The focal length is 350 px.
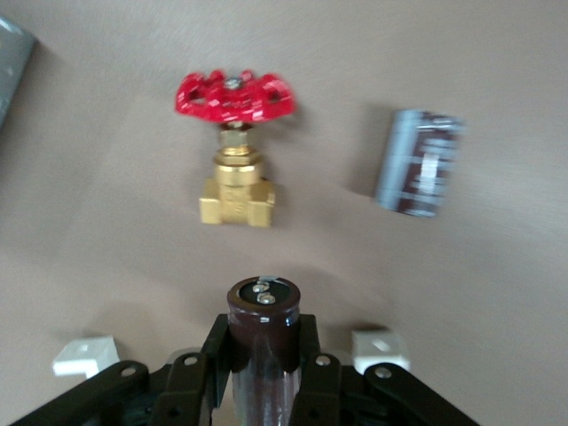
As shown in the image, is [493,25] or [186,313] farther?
[186,313]

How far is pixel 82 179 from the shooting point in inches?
7.53

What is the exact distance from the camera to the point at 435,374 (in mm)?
212

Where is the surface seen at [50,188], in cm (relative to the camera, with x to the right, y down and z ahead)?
(-13.4, -1.6, 19.4)

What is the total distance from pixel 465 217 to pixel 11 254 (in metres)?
0.265

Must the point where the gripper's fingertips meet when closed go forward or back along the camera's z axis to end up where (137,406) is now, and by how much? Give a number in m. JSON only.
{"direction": "back", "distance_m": 0.059}

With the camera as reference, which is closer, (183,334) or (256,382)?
(256,382)

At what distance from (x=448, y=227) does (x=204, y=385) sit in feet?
0.491

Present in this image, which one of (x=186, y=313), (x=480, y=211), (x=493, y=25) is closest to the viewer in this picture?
(x=493, y=25)

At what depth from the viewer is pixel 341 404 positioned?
104 millimetres

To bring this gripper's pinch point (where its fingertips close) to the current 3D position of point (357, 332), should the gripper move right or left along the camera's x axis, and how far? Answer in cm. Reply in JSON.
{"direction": "right", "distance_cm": 5.3}

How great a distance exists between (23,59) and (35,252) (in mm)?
107

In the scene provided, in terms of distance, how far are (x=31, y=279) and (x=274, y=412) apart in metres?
0.171

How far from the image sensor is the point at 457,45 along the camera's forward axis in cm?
16.5

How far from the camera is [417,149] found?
5.99 inches

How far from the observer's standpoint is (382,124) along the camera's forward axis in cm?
17.7

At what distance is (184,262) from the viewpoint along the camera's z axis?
0.660ft

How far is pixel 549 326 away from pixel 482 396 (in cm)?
6.0

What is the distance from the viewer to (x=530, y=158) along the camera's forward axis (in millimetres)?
177

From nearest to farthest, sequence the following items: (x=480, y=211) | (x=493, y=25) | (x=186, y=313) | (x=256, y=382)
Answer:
1. (x=256, y=382)
2. (x=493, y=25)
3. (x=480, y=211)
4. (x=186, y=313)

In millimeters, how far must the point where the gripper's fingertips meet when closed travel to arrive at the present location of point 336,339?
62

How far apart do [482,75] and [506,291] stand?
120 mm

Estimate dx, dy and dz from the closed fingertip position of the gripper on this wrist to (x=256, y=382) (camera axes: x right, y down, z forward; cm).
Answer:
(-0.2, 0.5, -2.6)

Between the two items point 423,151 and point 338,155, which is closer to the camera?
point 423,151

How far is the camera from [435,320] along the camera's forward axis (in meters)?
0.203

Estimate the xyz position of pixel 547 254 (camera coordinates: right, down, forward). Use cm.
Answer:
(14.5, 2.1, 19.0)

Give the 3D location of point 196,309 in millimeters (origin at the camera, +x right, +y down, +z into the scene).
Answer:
(-55, 56, 209)
